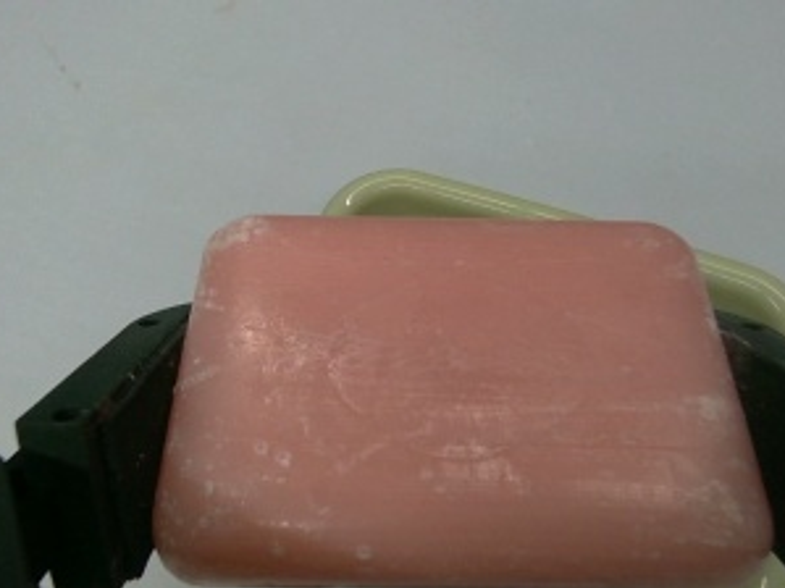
Question: How wide does the pink soap bar at (458, 423) measure?
Answer: My estimate is 49 mm.

Question: What is the length of the pink soap bar at (458, 423) at its widest or tallest, whichever is longer?
Answer: Best guess, 70 mm.

